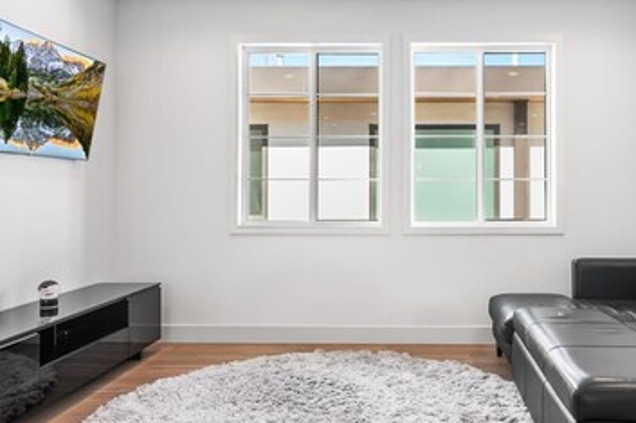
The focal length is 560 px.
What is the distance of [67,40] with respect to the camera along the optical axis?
435cm

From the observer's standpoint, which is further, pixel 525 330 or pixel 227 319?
pixel 227 319

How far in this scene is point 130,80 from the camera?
16.3 ft

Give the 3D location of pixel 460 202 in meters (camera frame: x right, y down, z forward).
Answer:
(1.22, -0.08, 4.67)

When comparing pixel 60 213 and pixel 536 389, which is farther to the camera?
pixel 60 213

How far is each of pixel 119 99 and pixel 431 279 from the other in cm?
303

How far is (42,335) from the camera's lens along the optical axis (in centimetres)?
331

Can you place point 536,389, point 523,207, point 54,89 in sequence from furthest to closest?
point 523,207 → point 54,89 → point 536,389

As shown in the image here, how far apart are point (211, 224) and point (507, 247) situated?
246 cm

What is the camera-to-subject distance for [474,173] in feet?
15.2

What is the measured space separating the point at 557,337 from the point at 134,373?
2.88 meters

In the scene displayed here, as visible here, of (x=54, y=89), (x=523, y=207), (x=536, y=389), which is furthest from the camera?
(x=523, y=207)

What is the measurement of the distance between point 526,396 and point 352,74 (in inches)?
118

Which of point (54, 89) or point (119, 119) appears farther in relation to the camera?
point (119, 119)

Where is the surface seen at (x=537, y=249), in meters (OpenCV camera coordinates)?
(1.82, 0.31, 4.43)

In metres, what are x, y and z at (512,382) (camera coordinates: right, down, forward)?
(1.24, 1.08, 3.44)

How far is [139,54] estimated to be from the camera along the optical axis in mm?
4946

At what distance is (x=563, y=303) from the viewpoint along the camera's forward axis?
360cm

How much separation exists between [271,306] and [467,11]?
2951mm

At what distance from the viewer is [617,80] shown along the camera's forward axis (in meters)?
4.30

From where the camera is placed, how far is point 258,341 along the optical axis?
4770 mm

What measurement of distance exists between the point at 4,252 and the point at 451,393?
2.83 metres

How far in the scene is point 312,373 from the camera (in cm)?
380
